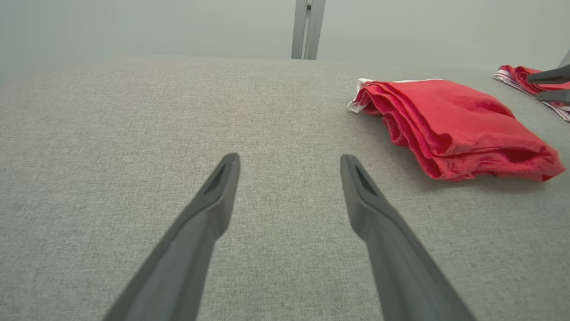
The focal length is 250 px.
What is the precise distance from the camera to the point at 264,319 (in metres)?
0.151

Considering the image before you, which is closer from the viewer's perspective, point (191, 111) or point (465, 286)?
point (465, 286)

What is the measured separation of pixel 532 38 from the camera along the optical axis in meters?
0.782

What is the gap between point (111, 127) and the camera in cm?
24.8

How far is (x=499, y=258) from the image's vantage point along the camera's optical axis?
0.188 meters

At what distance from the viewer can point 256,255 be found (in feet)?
0.568

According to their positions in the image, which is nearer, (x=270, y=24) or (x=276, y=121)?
(x=276, y=121)

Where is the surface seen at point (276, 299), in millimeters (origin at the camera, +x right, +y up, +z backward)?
(-5, -86, -158)

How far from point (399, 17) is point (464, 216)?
700 millimetres

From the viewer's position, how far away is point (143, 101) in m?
0.286

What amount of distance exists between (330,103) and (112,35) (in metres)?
0.693

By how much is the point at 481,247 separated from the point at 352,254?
0.105 meters

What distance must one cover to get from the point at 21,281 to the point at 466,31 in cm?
106.4

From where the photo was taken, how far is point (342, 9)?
2.195ft

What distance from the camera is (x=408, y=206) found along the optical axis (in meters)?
0.209

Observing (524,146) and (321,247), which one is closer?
(321,247)

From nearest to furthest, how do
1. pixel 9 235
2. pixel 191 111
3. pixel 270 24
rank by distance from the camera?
pixel 9 235, pixel 191 111, pixel 270 24

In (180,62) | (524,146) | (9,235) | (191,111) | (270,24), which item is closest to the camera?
(9,235)

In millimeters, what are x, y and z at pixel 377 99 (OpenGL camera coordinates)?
(92, 60, -243)

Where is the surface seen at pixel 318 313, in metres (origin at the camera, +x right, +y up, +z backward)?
(0.021, -0.094, -0.156)

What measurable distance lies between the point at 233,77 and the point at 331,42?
49.6 cm

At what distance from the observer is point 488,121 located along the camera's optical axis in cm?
22.4

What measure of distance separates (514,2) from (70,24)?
127.9 centimetres
